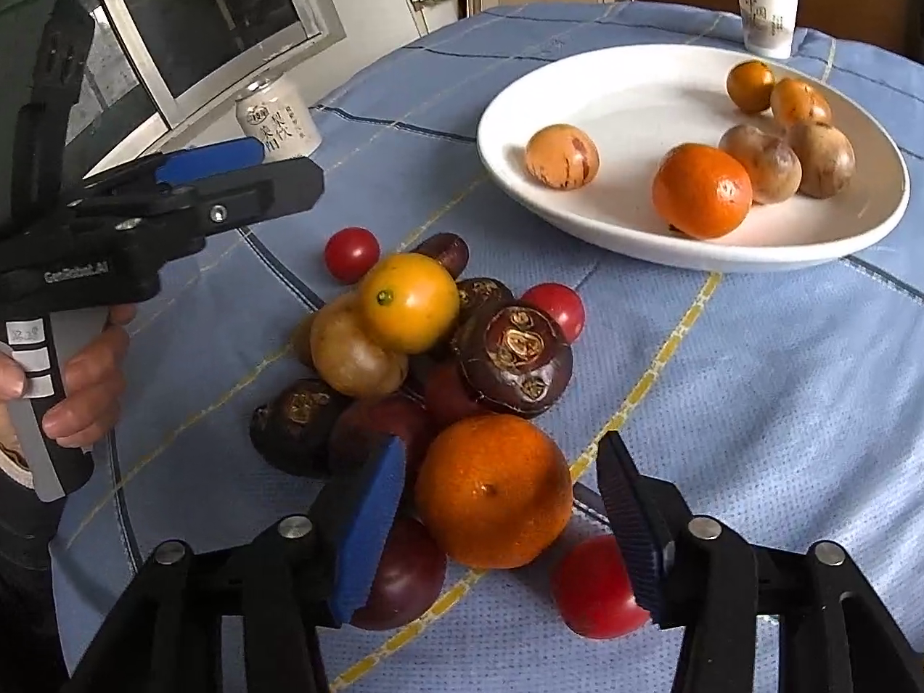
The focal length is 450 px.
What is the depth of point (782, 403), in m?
0.143
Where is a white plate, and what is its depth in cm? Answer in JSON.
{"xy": [642, 100], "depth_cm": 29.0}
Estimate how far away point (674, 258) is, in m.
0.162
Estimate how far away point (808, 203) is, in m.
0.194
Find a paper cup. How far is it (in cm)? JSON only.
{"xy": [767, 2], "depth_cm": 29.3}
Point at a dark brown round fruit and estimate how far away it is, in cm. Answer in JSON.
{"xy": [513, 349], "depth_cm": 14.0}
